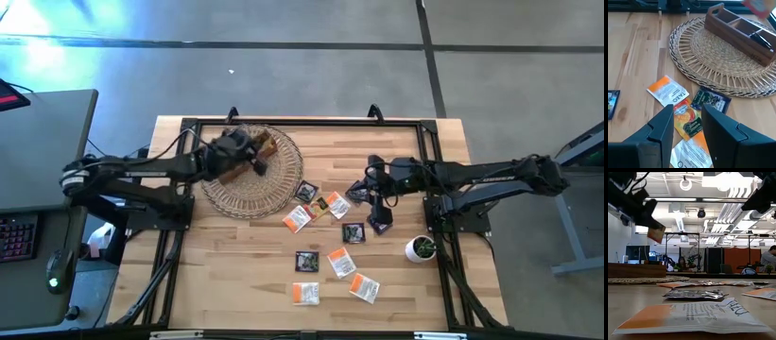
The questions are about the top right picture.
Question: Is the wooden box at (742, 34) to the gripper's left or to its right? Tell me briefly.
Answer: From what I can see, right.

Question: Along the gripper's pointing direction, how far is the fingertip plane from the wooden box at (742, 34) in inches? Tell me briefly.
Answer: About 13.5 in.

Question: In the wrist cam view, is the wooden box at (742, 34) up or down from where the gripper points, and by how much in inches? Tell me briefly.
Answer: Nudge it 1.6 in up.

